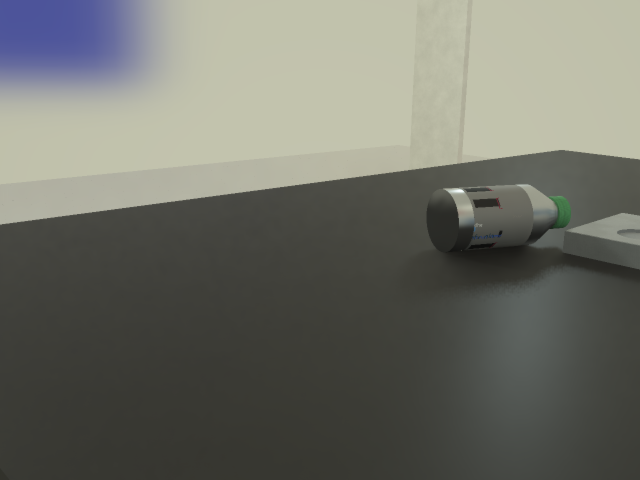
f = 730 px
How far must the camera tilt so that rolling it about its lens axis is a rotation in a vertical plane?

14 degrees

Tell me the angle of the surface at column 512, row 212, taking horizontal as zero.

70 degrees

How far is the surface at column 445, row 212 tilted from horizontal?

90 degrees

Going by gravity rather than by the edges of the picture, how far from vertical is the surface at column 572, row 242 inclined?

0 degrees

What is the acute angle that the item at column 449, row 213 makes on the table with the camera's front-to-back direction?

69 degrees

